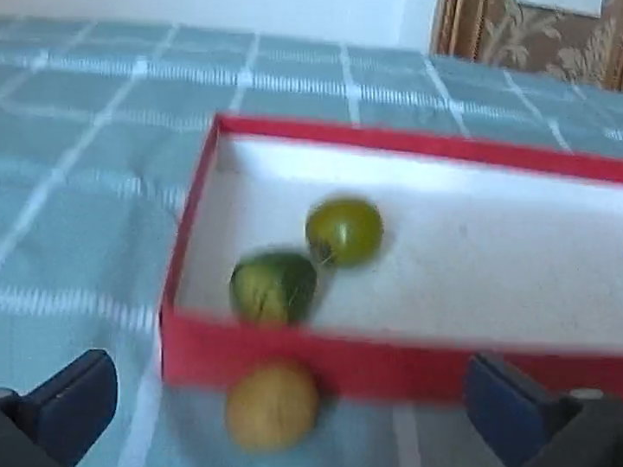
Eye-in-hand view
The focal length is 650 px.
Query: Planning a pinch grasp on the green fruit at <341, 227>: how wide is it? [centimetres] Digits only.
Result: 3.4
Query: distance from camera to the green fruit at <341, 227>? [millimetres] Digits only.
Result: 278
